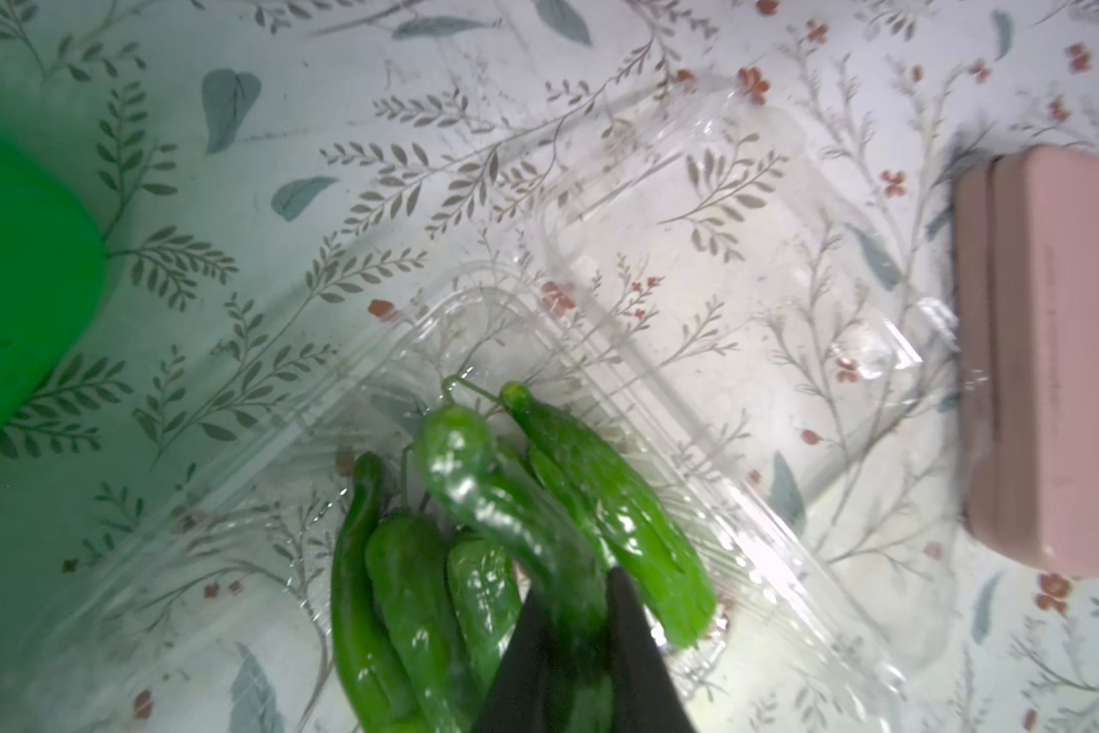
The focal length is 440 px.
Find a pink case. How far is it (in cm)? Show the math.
Position in the image: (1067, 358)
Endpoints: (1052, 145), (1070, 576)
Size in the image = sqrt((1070 - 1052)^2 + (576 - 145)^2) = 431 px
Actual size ≈ 16.4 cm
Depth = focal length * actual size / size in the image = 440 * 16.4 / 431 = 16.7 cm
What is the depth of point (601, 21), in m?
0.186
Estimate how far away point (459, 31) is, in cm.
17.4
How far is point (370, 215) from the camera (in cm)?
15.9
